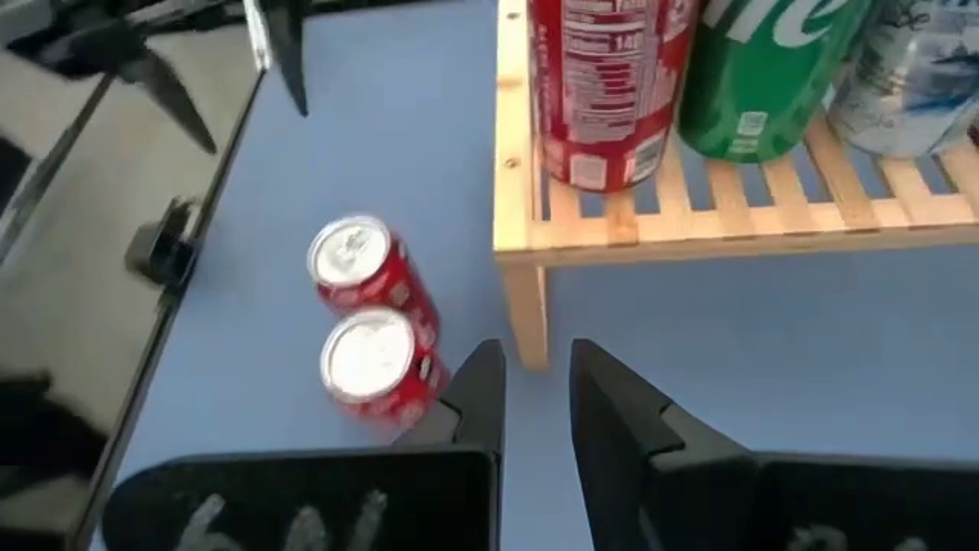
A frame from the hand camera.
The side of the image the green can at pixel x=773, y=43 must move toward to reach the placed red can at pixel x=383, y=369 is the left.
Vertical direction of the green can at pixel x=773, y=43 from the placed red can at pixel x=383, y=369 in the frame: up
